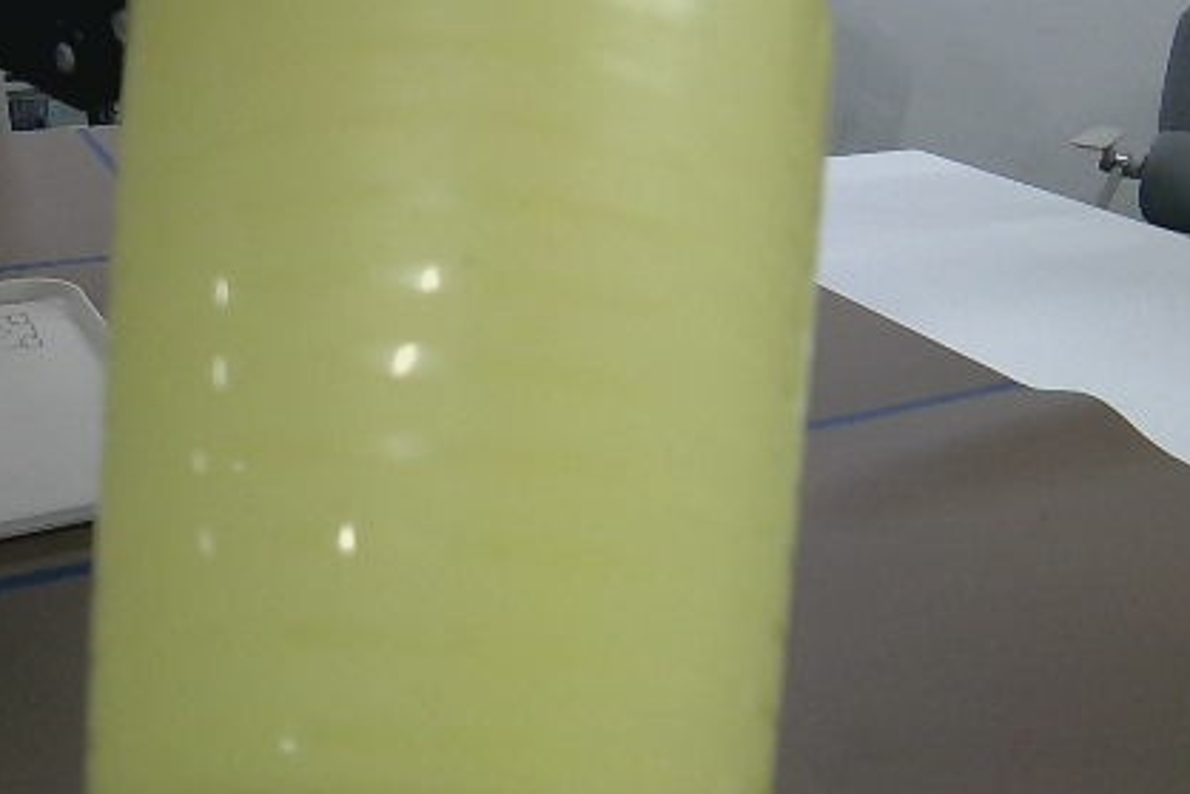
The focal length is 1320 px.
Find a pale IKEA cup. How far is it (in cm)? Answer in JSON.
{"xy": [471, 140], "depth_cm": 11.6}
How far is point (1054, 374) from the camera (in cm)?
105.8
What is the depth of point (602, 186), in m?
0.118
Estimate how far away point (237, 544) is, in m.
0.117
